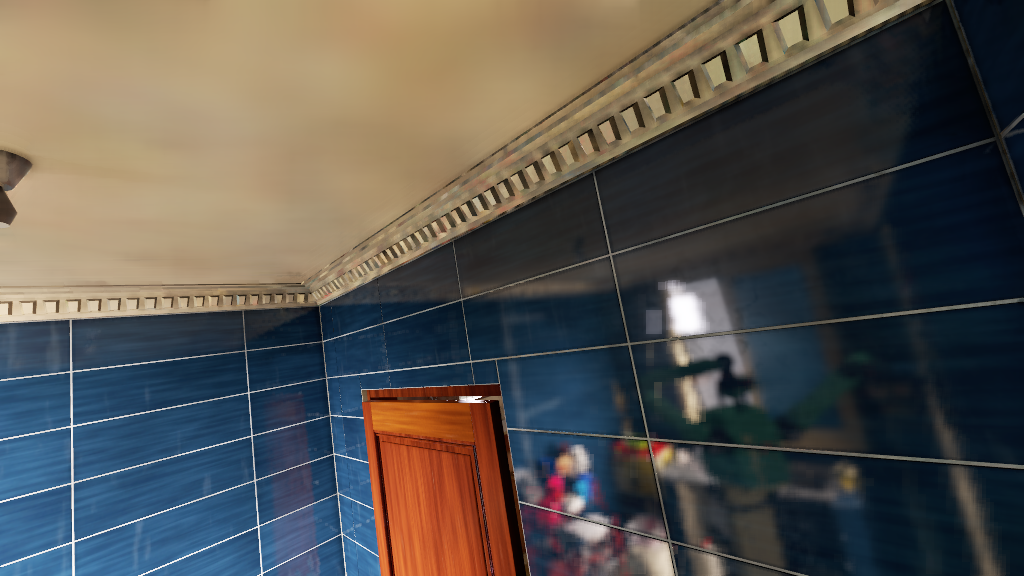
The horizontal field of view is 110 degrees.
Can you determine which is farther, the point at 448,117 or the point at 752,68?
the point at 448,117

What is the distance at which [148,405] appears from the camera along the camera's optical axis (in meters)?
1.497

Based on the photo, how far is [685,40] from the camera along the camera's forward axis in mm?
612

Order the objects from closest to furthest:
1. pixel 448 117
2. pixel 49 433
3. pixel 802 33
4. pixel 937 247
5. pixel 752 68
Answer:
pixel 937 247 → pixel 802 33 → pixel 752 68 → pixel 448 117 → pixel 49 433

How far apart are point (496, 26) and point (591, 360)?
671mm

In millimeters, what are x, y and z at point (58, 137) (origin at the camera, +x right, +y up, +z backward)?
(-755, 251, -609)

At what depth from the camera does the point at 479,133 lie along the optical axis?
2.642 ft

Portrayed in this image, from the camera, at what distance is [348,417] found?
1.808 meters

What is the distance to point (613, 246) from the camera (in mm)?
809

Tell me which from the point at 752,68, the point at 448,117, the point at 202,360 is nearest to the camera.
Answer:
the point at 752,68

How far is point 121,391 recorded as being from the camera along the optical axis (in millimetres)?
1453

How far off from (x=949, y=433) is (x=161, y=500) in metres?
2.314

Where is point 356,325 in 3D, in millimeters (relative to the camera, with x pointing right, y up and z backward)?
(-732, -177, -1721)

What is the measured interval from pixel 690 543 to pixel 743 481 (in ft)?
0.585

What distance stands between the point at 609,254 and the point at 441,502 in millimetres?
1034

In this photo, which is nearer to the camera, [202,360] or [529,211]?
[529,211]

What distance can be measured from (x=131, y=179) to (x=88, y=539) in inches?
57.76

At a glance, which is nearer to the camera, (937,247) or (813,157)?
(937,247)

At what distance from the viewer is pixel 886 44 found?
516 millimetres

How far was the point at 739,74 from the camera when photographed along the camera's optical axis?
2.020 ft

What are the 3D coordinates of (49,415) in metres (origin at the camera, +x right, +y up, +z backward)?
(-1.667, -0.460, -1.317)

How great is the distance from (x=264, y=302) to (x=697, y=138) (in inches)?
78.24

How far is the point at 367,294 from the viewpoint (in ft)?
5.368
